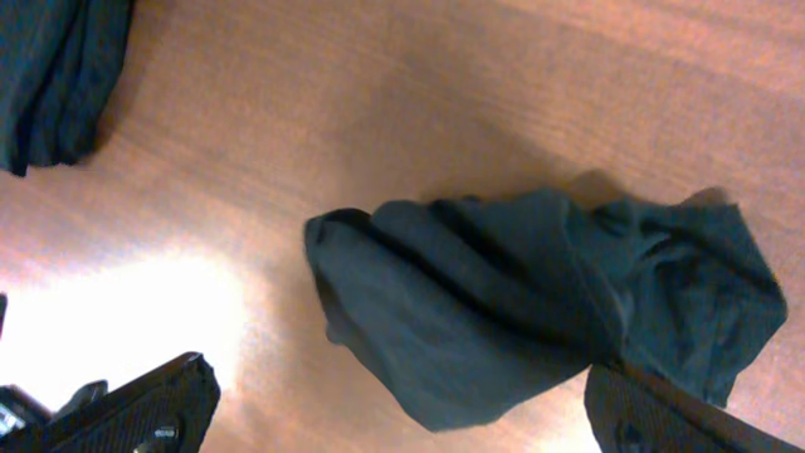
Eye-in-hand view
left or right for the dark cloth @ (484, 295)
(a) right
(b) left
(a) right
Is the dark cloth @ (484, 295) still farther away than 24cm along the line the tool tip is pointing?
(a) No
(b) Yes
(a) No
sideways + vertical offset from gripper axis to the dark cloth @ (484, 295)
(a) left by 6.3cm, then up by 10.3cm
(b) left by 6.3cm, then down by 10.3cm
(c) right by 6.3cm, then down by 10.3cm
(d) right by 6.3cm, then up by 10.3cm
(c) right by 6.3cm, then down by 10.3cm
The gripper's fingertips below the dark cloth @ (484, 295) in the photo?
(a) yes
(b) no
(a) yes
